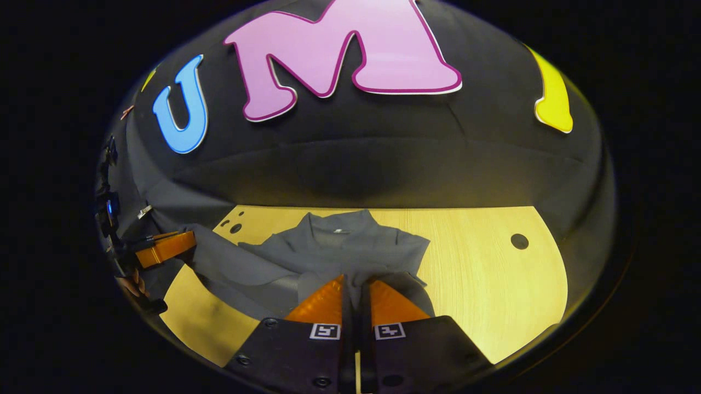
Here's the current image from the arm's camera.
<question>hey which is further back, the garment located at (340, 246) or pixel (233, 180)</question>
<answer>pixel (233, 180)</answer>
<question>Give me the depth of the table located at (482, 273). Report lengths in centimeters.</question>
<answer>about 24.0 cm</answer>
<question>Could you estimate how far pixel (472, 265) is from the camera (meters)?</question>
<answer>about 0.263 m</answer>
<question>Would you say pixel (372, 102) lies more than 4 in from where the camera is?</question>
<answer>yes</answer>
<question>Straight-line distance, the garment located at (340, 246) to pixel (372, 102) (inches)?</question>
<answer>about 12.7 in</answer>
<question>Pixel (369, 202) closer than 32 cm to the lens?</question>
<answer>no</answer>
